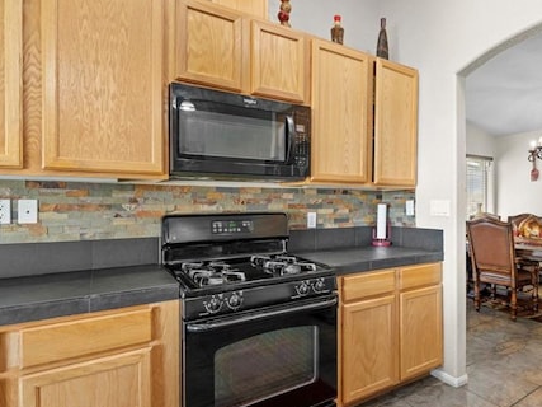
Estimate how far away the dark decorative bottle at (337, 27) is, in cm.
231.7
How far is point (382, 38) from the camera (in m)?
2.588
